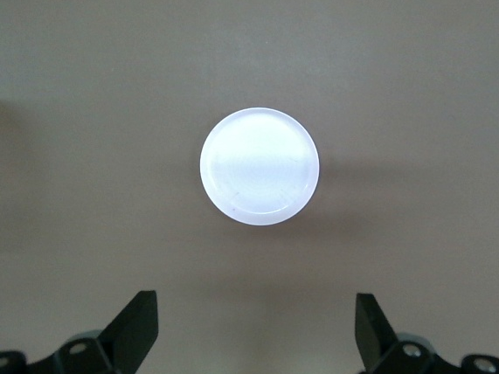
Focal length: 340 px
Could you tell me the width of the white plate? 184 mm
